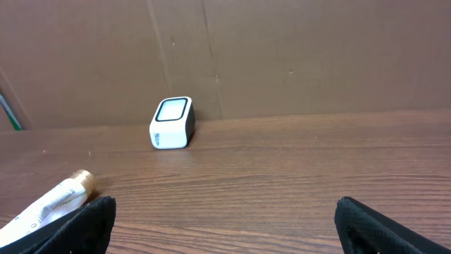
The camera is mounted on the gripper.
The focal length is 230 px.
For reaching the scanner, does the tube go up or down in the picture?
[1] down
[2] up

[2]

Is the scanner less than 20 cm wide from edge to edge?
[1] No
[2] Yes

[2]

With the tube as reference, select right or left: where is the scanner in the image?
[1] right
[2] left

[1]

